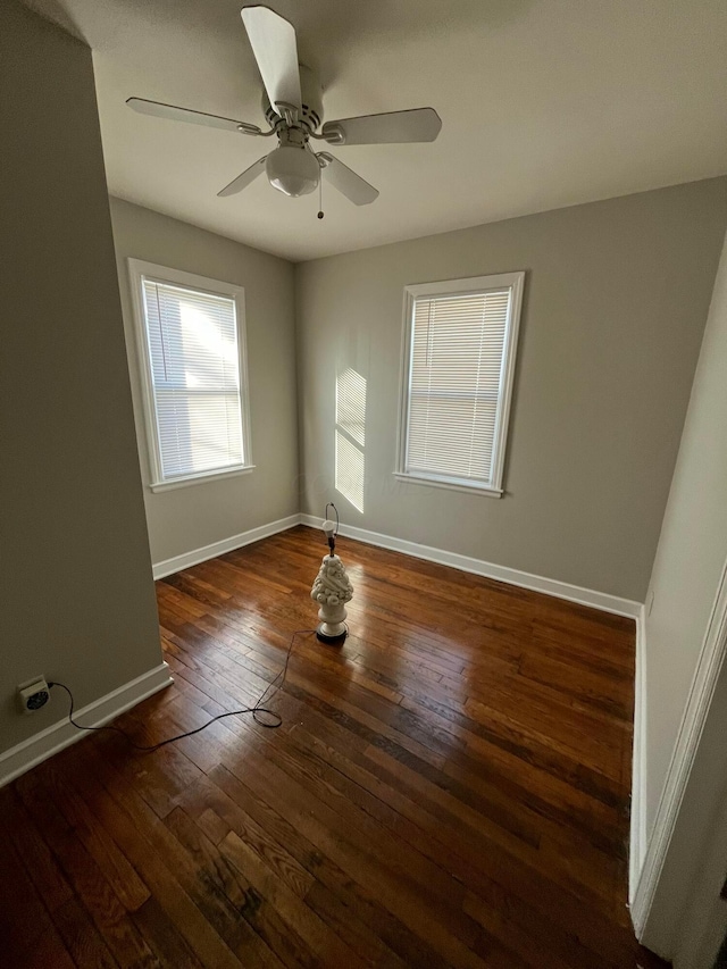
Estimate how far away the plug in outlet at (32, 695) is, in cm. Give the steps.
Edges: (19, 700), (50, 690)
Actual size ≈ 12.5 cm
Apparent size = √((50 − 19)² + (700 − 690)²) = 33 px
Focal length ≈ 370 px
Distance from the camera = focal length × actual size ÷ apparent size = 370 × 12.5 ÷ 33 = 140.2 cm
